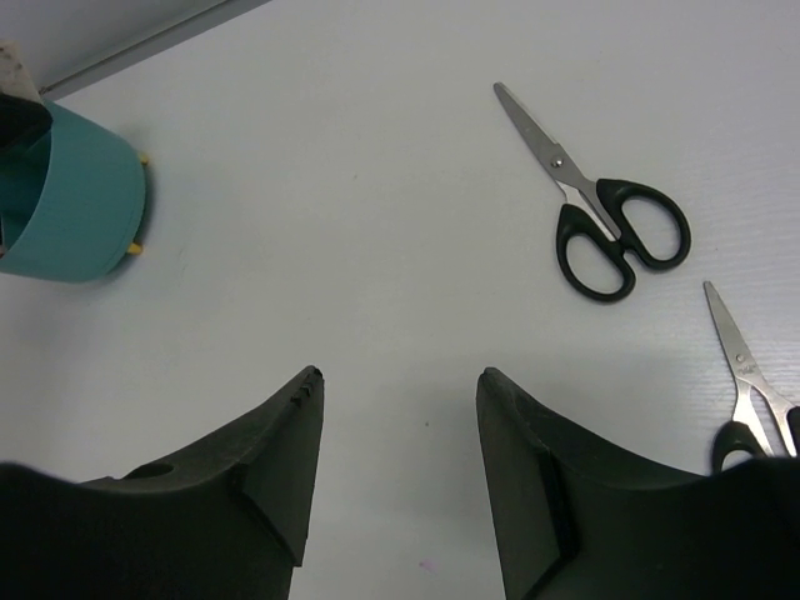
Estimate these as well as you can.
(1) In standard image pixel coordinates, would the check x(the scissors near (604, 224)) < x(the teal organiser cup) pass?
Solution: no
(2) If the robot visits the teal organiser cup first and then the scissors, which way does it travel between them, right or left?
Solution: right
